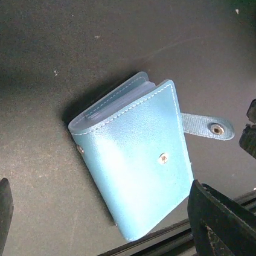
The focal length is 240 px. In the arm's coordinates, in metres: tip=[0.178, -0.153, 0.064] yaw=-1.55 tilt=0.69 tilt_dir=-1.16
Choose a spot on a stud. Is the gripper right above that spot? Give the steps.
Stud: at (164, 158)
Going straight down, the gripper lands at: (41, 152)
Error right in the picture ≈ 0.082 m
Error up in the picture ≈ -0.016 m
Picture right, in the arm's axes = (cos(yaw), sin(yaw)) = (cos(-1.55), sin(-1.55)) = (0.021, -1.000)
Picture up, in the arm's axes = (-sin(yaw), cos(yaw)) = (1.000, 0.021)
Move = error right × picture right + error up × picture up = 0.082 × (0.021, -1.000) + (-0.016) × (1.000, 0.021) = (-0.014, -0.082) m
New position = tip + move = (0.178, -0.153) + (-0.014, -0.082) = (0.164, -0.235) m
Length of the move = √((-0.014)² + (-0.082)²) = 0.083 m
Lined up (within 0.02 m)? 0.083 ≥ 0.02, so no
